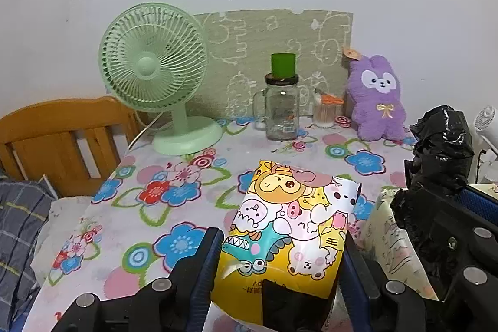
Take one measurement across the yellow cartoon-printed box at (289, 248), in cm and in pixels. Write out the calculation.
Physical span ≈ 4.9 cm
Opposite edges: (224, 231), (340, 262)
Apparent span = √((340 − 224)² + (262 − 231)²) = 120 px
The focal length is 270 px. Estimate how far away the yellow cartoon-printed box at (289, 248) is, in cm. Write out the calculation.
Depth = focal length × physical span / apparent span = 270 × 4.9 / 120 = 11.0 cm
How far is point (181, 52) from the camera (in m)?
0.41
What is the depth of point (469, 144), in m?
0.10
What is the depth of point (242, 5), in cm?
55.4
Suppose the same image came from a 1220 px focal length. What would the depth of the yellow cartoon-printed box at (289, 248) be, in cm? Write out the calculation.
Depth = focal length × physical span / apparent span = 1220 × 4.9 / 120 = 49.8 cm
